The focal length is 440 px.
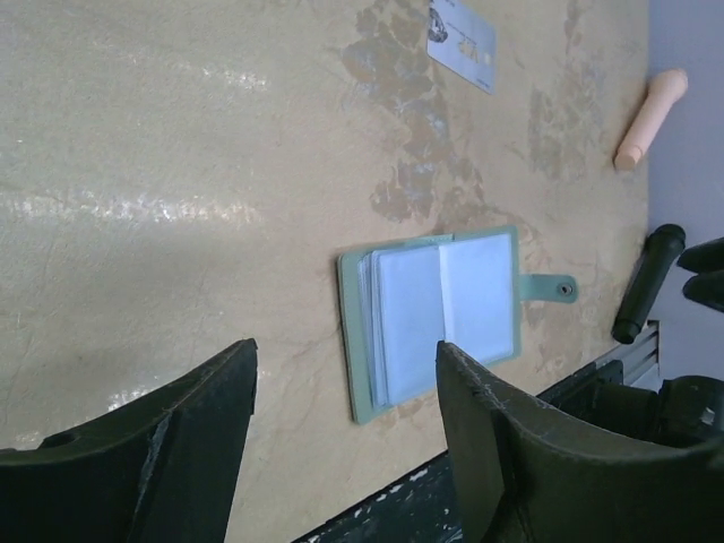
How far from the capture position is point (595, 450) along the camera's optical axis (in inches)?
2.39

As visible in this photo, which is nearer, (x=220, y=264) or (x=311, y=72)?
(x=220, y=264)

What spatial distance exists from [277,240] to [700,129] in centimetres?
70.3

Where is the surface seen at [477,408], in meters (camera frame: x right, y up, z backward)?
(0.023, -0.028, -0.093)

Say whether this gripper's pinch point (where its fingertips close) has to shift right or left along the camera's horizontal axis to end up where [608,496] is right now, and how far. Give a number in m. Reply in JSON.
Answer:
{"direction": "right", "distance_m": 0.035}

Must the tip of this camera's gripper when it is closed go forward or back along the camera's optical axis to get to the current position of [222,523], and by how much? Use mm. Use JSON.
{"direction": "back", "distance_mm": 39}

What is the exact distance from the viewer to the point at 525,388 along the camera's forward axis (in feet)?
1.363

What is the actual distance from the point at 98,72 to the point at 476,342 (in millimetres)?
264

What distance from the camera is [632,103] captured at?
0.619 m

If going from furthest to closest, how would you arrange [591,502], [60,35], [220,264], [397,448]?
[397,448] → [220,264] → [60,35] → [591,502]

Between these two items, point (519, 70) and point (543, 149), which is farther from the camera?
point (543, 149)

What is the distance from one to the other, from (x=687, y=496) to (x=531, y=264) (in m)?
0.397

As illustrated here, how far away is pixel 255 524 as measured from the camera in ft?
0.721

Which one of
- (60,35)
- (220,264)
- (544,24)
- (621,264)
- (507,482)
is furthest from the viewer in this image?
(621,264)

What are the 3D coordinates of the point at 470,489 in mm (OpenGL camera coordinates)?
(23, -48, -99)

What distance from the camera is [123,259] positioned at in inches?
6.90

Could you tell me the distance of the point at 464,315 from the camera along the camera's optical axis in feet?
1.007

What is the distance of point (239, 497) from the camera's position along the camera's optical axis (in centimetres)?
21.3

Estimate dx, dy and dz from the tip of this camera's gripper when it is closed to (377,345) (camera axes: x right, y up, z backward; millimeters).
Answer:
(13, -17, -111)

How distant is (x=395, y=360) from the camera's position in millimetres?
268

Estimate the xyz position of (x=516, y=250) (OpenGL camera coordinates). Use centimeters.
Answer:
(11.0, 1.8, -32.8)

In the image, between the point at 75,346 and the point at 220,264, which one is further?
the point at 220,264

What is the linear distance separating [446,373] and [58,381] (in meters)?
0.142

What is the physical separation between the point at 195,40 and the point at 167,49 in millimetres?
14

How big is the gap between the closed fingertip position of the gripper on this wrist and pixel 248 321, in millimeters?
83

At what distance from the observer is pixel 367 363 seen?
257mm

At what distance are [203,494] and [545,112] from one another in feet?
1.459
